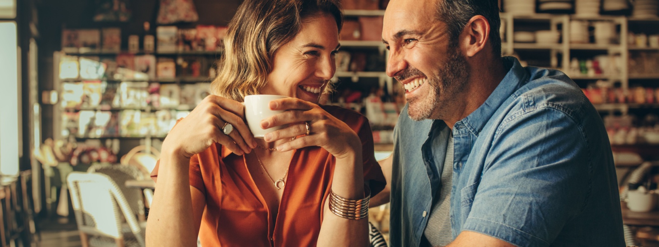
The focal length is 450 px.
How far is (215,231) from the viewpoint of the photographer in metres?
1.08

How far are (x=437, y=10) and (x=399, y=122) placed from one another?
1.42ft

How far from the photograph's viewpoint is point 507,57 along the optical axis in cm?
125

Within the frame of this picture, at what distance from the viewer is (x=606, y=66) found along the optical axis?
5.71m

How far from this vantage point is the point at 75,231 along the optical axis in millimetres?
5648

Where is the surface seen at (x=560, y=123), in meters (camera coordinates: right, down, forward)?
(0.44, 0.00, 0.85)

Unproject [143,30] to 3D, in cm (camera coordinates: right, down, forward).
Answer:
(-278, -139, 668)

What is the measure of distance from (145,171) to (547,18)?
17.4 feet

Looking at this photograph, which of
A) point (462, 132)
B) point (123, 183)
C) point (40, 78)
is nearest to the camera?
point (462, 132)

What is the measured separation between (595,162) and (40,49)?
754cm

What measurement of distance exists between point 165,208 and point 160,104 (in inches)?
226

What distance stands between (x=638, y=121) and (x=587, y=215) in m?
6.12

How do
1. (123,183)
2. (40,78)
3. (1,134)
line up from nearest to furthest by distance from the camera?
(123,183), (1,134), (40,78)

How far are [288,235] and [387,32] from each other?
22.7 inches

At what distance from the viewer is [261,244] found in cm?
109

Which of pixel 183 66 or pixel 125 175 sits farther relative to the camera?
pixel 183 66

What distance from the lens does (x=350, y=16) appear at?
18.1 ft

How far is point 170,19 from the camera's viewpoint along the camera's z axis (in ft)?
21.0

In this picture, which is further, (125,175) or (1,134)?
(1,134)

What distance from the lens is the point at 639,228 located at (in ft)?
9.55

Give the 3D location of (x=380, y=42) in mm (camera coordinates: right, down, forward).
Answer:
(622, -986, 5422)

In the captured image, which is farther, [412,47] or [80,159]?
[80,159]

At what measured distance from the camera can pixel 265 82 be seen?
1.21m
